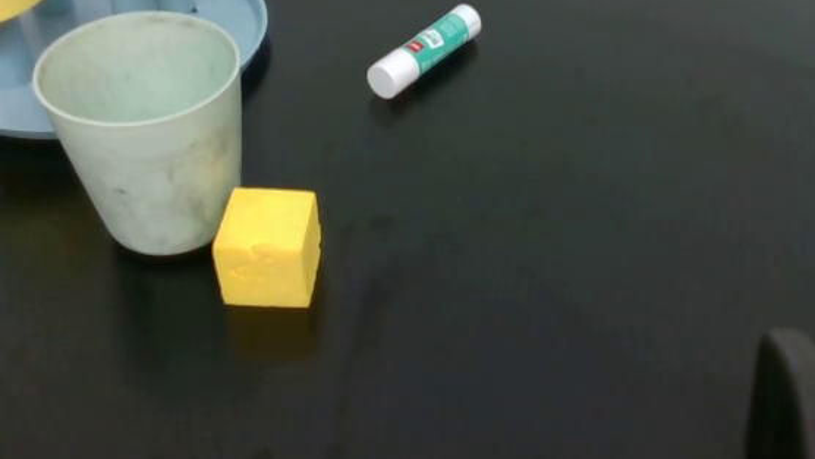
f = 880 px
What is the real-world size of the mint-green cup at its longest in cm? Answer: The estimated length of the mint-green cup is 10.6 centimeters.
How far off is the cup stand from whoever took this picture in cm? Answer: The camera depth at the cup stand is 53.9 centimeters.
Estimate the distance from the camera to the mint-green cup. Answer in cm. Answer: Relative to the camera, the mint-green cup sits at a depth of 33.9 centimeters.
